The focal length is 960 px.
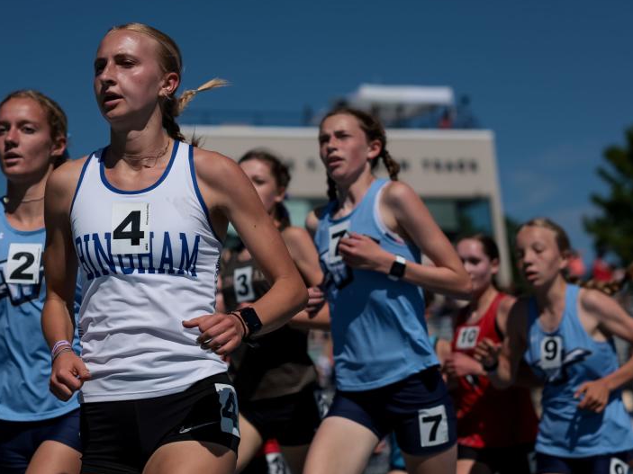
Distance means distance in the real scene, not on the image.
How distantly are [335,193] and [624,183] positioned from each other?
38874 millimetres

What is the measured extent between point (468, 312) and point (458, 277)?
5.88ft

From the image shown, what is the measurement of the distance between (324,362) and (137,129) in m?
17.7

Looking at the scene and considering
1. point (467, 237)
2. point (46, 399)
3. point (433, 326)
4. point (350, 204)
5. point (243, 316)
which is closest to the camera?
point (243, 316)

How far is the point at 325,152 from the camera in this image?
5053 millimetres

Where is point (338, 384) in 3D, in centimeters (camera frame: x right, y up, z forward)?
(11, -75, 488)

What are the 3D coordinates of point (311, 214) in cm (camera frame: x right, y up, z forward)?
(-3, 13, 552)

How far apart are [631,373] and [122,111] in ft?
11.9

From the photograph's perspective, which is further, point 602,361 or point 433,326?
point 433,326

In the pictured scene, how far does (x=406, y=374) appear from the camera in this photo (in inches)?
185

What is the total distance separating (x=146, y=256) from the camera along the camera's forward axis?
9.91ft

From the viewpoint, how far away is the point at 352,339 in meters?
4.83

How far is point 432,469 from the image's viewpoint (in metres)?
4.64

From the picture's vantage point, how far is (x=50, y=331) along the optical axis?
329 centimetres

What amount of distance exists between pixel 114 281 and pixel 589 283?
3830mm

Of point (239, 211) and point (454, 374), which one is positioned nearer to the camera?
point (239, 211)

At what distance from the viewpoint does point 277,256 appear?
3.20 m

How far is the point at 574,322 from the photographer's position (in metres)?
5.74

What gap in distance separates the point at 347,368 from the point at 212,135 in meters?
30.4

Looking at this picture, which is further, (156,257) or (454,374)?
(454,374)

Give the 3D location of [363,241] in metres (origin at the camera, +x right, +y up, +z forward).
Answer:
(0.22, -0.02, 4.55)

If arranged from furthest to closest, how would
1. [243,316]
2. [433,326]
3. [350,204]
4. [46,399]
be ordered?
[433,326], [350,204], [46,399], [243,316]

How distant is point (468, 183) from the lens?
40.8m
